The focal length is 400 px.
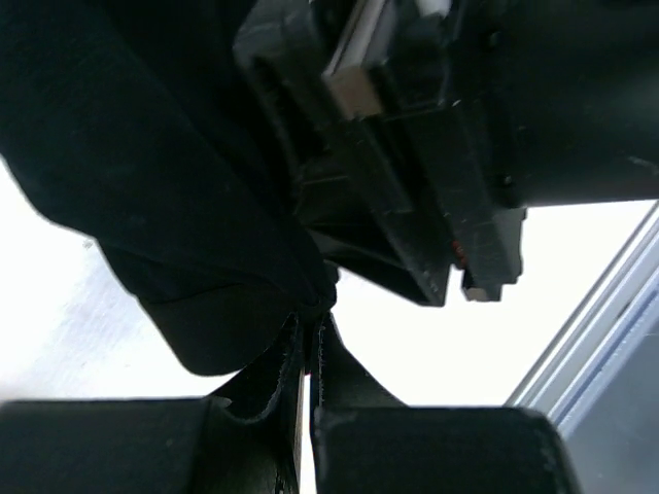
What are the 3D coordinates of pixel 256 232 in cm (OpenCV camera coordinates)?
(-2.7, -0.6, 13.8)

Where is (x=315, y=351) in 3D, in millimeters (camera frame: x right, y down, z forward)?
(-5, 26, 102)

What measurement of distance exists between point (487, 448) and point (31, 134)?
145 millimetres

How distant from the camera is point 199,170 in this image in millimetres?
131

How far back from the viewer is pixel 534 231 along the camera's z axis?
0.855 feet

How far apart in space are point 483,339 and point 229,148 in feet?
0.725

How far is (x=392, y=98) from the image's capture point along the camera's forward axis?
6.1cm

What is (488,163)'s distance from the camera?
0.079 metres

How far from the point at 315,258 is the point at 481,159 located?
3.10 inches

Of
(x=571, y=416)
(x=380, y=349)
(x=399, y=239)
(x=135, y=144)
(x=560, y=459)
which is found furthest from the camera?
(x=571, y=416)

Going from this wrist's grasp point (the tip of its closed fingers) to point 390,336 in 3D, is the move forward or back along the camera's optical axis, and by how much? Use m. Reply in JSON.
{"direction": "forward", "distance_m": 0.095}

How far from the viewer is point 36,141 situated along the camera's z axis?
120 mm

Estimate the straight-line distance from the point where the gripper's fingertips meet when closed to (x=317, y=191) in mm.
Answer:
49

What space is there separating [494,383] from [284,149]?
0.274m

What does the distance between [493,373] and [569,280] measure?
0.088 metres

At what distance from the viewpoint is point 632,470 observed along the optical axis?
1.383ft

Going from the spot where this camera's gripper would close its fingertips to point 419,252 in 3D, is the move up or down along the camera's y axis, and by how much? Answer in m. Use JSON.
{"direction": "up", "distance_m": 0.024}

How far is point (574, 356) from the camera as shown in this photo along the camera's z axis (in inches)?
12.56

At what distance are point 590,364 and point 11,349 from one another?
387mm

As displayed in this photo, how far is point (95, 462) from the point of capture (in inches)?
1.18

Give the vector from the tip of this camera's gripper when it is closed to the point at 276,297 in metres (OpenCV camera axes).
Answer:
(-0.015, -0.006, 0.006)

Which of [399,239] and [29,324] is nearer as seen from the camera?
[399,239]

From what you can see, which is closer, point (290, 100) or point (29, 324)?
point (290, 100)

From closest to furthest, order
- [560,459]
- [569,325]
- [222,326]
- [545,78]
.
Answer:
[560,459] < [545,78] < [222,326] < [569,325]

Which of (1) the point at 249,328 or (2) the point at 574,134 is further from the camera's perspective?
(1) the point at 249,328

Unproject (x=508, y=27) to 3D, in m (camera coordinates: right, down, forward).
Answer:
(0.030, -0.040, 0.070)

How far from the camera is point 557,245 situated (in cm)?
27.4
